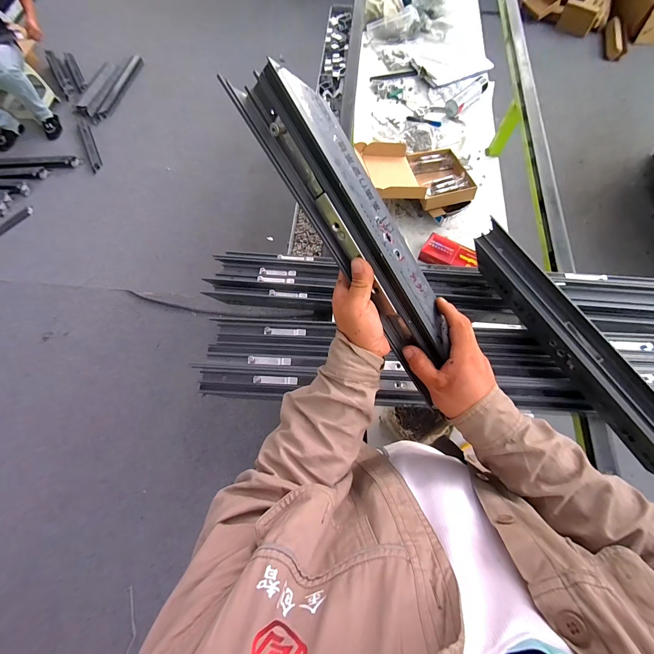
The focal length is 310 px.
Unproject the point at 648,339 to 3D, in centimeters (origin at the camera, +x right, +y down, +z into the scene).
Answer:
(66.8, 2.7, 64.4)

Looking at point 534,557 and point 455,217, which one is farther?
point 455,217

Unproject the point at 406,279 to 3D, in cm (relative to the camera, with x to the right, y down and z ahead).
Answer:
(9.4, -5.6, 36.6)

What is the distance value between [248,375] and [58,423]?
150.8cm

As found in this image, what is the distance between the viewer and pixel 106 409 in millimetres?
1534

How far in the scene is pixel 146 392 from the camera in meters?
1.570

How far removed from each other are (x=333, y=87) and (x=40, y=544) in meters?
2.160

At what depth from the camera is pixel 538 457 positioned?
0.329 metres

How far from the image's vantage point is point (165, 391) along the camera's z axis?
1.567 m

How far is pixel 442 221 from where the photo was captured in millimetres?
1086

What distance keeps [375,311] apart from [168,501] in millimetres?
1488

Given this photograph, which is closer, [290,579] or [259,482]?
[290,579]

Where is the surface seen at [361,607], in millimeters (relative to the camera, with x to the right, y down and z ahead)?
(22, 180, 198)

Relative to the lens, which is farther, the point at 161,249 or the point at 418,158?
the point at 161,249

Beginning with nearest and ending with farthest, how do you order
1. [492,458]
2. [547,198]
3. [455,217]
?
[492,458], [547,198], [455,217]

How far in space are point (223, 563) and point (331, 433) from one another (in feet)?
0.522

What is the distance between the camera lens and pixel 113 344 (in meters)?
1.643

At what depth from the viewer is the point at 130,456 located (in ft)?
4.779

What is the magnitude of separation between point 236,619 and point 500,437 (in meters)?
0.296

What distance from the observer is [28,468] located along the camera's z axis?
1443mm

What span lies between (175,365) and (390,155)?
1388mm

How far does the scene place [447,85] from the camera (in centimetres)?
131.8

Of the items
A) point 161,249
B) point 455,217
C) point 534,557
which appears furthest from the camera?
point 161,249
